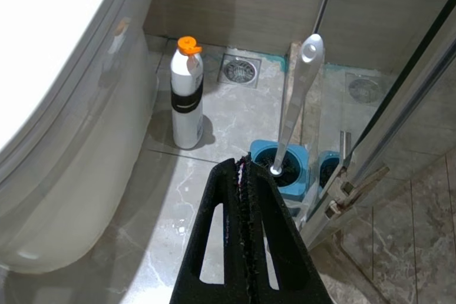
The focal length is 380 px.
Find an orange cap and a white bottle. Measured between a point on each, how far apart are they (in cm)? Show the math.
Orange cap: at (187, 42), depth ≈ 61.4 cm
White bottle: at (187, 70), depth ≈ 64.3 cm
Gap across the image ≈ 3.7 cm
Depth gap = 64.3 - 61.4 = 2.9 cm
Total distance = √(gap across the image² + depth gap²) = √(3.7² + 2.9²) = 4.7 cm
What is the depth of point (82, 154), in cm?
57.7
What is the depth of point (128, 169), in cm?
80.4
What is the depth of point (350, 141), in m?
0.443
